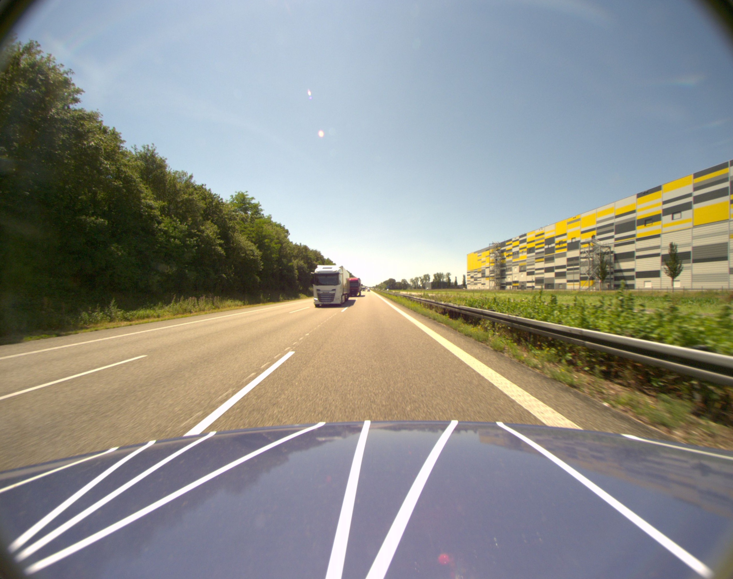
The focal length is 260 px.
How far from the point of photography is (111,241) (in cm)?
1845

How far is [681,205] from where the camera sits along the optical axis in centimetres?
6359

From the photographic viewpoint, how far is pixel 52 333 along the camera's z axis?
432 inches

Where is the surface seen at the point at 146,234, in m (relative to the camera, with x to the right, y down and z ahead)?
(-19.06, -4.96, 22.18)

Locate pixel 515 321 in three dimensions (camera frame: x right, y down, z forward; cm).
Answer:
(370, 73, 644)

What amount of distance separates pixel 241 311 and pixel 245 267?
16.7 m

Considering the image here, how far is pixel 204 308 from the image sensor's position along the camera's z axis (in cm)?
2311

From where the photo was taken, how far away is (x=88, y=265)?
1590 centimetres

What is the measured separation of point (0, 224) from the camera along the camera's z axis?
11.5 meters

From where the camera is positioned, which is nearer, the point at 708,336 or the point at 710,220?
the point at 708,336

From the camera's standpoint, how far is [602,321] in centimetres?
469

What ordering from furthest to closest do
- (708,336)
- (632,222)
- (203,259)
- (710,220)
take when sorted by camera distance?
(632,222) > (710,220) > (203,259) > (708,336)

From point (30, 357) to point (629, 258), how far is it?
112 meters

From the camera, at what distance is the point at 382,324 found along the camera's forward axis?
11.6 meters

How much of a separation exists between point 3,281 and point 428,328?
1974cm

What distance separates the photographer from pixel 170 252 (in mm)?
23516

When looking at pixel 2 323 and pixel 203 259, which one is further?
pixel 203 259

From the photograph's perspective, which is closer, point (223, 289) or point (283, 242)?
point (223, 289)

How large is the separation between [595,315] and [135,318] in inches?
865

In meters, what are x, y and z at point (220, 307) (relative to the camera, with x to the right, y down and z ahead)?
(-14.59, 1.47, 25.51)

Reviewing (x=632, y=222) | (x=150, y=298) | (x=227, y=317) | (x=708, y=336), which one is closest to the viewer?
(x=708, y=336)

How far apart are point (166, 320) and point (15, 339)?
5.80 m

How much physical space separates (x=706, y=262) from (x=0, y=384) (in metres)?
101
